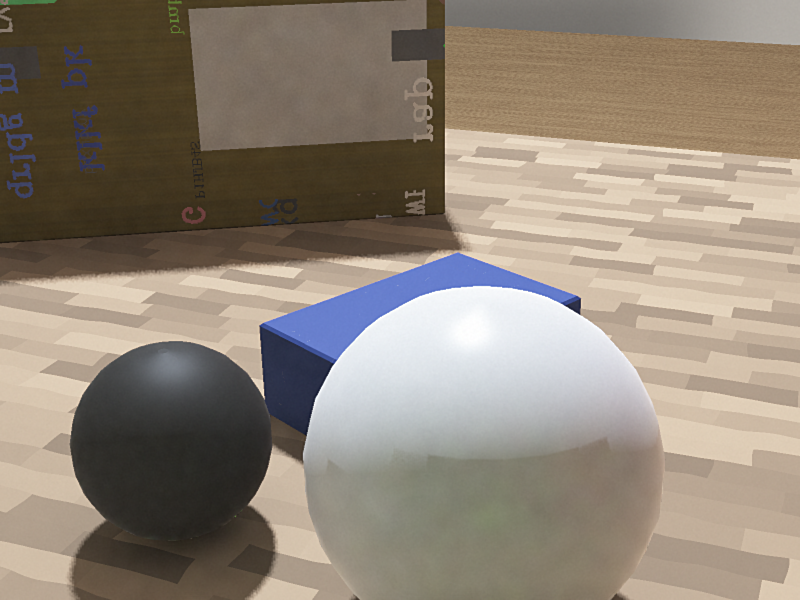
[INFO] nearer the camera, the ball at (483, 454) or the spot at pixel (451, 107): the ball at (483, 454)
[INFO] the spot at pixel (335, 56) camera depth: 41.2 centimetres
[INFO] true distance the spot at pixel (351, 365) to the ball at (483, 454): 3.2 centimetres
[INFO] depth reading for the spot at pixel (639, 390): 20.0 centimetres
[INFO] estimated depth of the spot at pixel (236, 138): 41.8 centimetres
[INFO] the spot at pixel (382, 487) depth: 18.5 centimetres
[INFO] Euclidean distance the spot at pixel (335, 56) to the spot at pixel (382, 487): 25.6 centimetres
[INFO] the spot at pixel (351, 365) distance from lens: 20.1 centimetres
